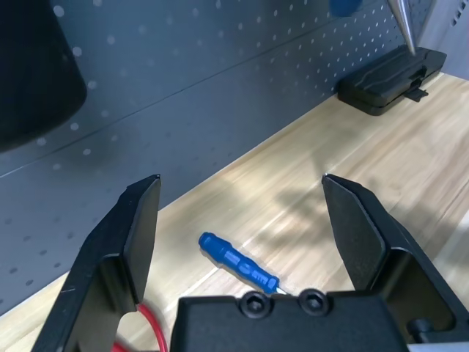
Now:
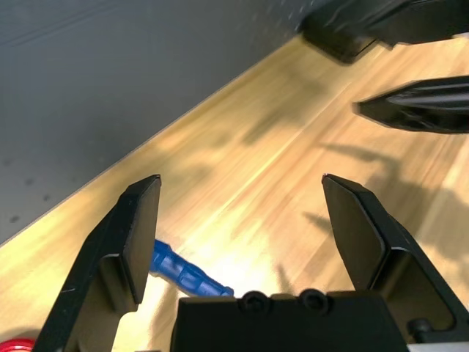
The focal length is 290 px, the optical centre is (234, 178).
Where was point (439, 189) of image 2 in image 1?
[465, 212]
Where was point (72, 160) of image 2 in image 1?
[165, 182]
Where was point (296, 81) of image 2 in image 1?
[332, 129]
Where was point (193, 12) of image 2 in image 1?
[250, 81]
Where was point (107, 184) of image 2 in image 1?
[185, 202]
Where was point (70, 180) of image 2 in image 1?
[161, 196]
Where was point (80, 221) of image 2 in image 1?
[165, 227]
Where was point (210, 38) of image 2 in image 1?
[262, 99]
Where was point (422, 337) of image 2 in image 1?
on the gripper
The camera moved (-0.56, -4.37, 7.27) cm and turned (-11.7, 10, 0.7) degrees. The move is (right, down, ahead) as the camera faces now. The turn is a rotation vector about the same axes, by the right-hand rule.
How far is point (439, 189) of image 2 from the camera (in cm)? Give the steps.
In image 1: (465, 212)
Lens distortion: small
Corrected for the turn = (465, 212) rotated by (11.7, -10, -0.7) degrees = (391, 150)
Parallax in x = 391 - 439 = -48 px
Pixels from centre = 391 - 234 = 157 px
Depth = (focal length * move right - pixels from centre * move ahead) / parallax = (290 * (-0.56) - 157 * 7.27) / (-48) = (-162.4 - 1141.39) / (-48) = -1303.79 / (-48) = 27.2 cm
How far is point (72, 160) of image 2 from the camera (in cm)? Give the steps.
In image 1: (165, 182)
Lens distortion: small
Corrected for the turn = (165, 182) rotated by (11.7, -10, -0.7) degrees = (106, 122)
Parallax in y = 122 - 160 = -38 px
Pixels from centre = 122 - 178 = -56 px
Depth = (focal length * move down - pixels from centre * move ahead) / parallax = (290 * (-4.37) - (-56) * 7.27) / (-38) = (-1267.3 - (-407.12)) / (-38) = -860.18 / (-38) = 22.6 cm
